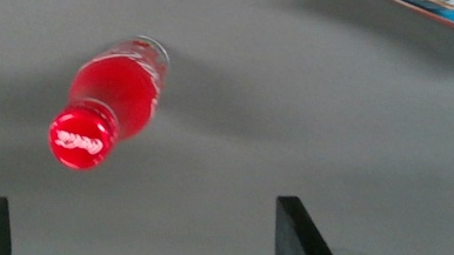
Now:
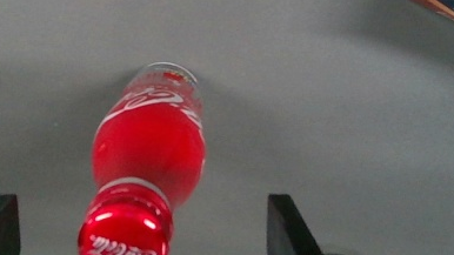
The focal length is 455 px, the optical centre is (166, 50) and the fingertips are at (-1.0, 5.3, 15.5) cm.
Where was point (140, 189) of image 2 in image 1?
[96, 105]
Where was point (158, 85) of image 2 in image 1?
[123, 47]
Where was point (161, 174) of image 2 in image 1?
[116, 102]
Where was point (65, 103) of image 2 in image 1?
[56, 72]
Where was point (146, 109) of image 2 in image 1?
[109, 60]
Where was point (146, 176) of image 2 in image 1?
[103, 100]
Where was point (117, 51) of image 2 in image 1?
[98, 27]
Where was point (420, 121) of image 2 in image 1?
[355, 80]
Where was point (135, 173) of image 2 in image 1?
[95, 98]
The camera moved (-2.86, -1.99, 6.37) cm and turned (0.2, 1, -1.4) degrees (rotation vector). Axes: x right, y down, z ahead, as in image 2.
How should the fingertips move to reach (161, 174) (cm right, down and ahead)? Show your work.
Match in image 1: (116, 102)
Lens distortion: small
Without the rotation = (116, 102) rotated by (-0.2, -1, 1.4) degrees = (107, 102)
Disparity in y = 102 - 174 = -72 px
Pixels from centre = 102 - 50 = 52 px
Depth = (focal length * move down - pixels from centre * move ahead) / disparity = (455 * (-1.99) - 52 * 6.37) / (-72) = (-905.45 - 331.24) / (-72) = -1236.69 / (-72) = 17.2 cm
Right of the camera = (x - centre x) * depth / focal length = (161 - 166) * 17.2 / 455 = -0.2 cm
Down from the camera = (y - centre y) * depth / focal length = (174 - 50) * 17.2 / 455 = 4.7 cm
Offset = (right, down, depth) - fingertips = (-0.2, 4.7, 17.2) - (-1.0, 5.3, 15.5) = (0.8, -0.6, 1.7) cm
Between the fingers? no
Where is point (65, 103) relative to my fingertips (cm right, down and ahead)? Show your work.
Match in image 1: (56, 72)
Lens distortion: small
Without the rotation = (56, 72) rotated by (-0.2, -1, 1.4) degrees = (47, 71)
Disparity in y = 71 - 103 = -32 px
Pixels from centre = 71 - 50 = 21 px
Depth = (focal length * move down - pixels from centre * move ahead) / disparity = (455 * (-1.99) - 21 * 6.37) / (-32) = (-905.45 - 133.77) / (-32) = -1039.22 / (-32) = 32.5 cm
Right of the camera = (x - centre x) * depth / focal length = (65 - 166) * 32.5 / 455 = -7.2 cm
Down from the camera = (y - centre y) * depth / focal length = (103 - 50) * 32.5 / 455 = 3.8 cm
Offset = (right, down, depth) - fingertips = (-7.2, 3.8, 32.5) - (-1.0, 5.3, 15.5) = (-6.2, -1.5, 17.0) cm
Between the fingers? no
